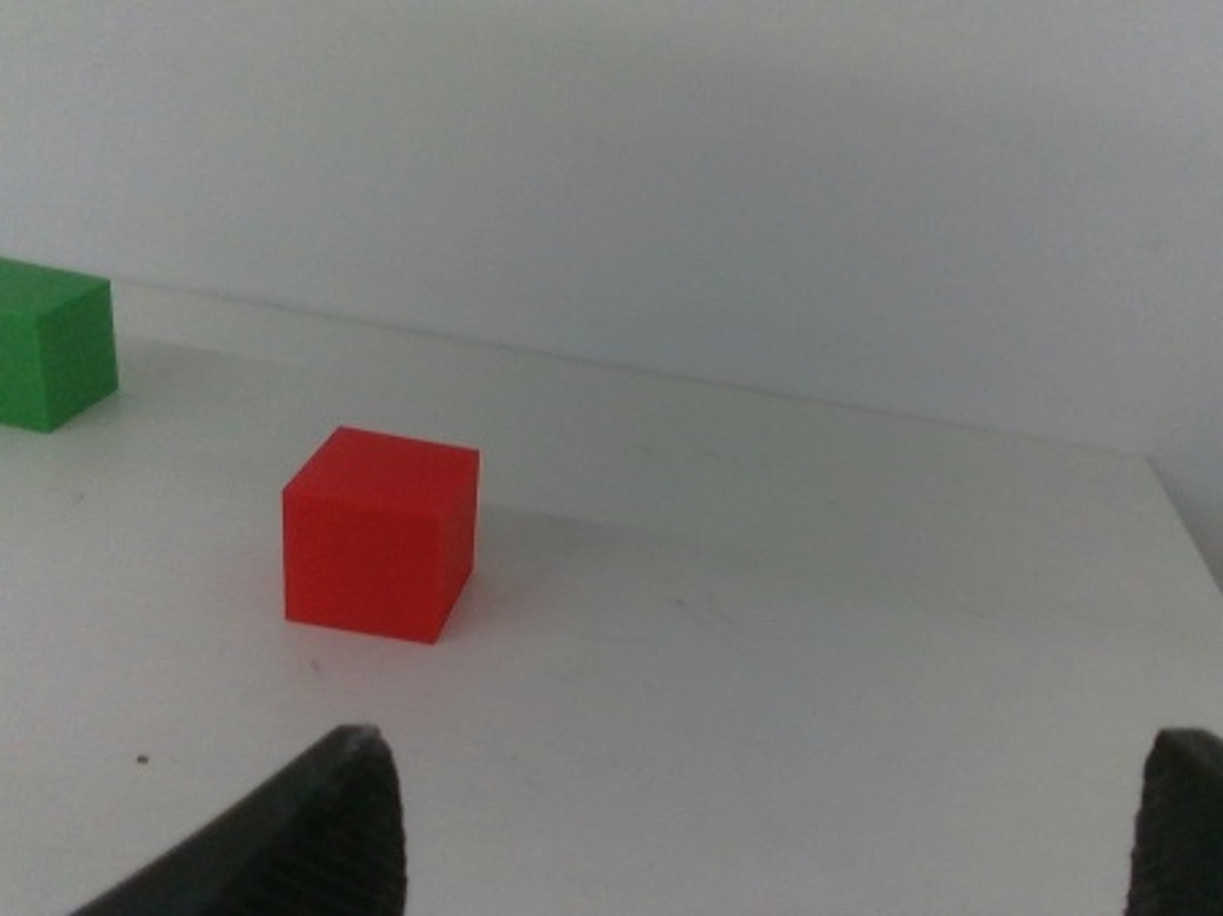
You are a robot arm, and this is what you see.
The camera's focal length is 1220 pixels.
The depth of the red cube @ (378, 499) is 39.4 centimeters.
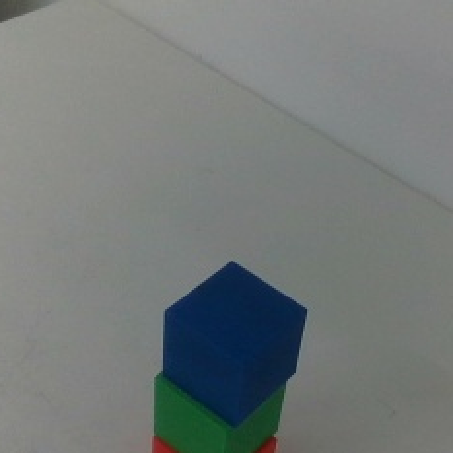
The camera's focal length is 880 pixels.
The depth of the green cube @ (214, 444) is 44.9 centimeters.
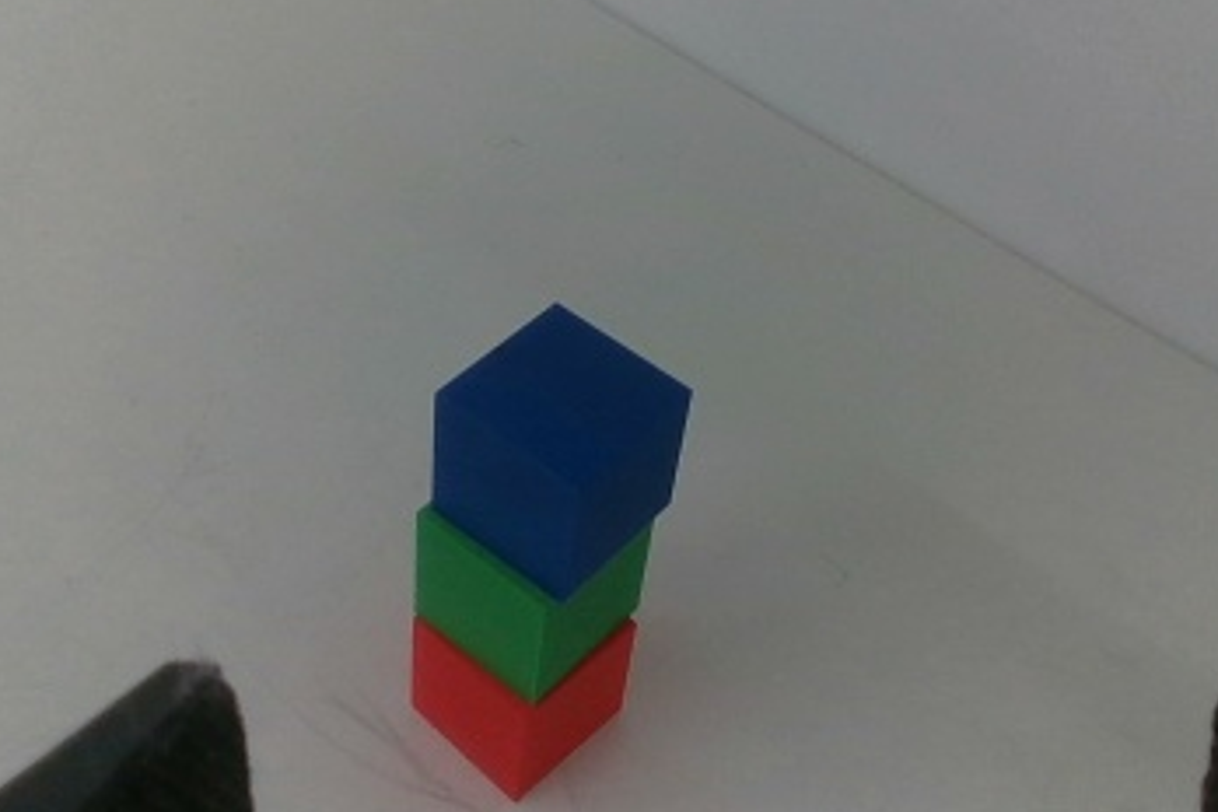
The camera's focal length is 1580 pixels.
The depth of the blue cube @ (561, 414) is 41.3 centimeters.
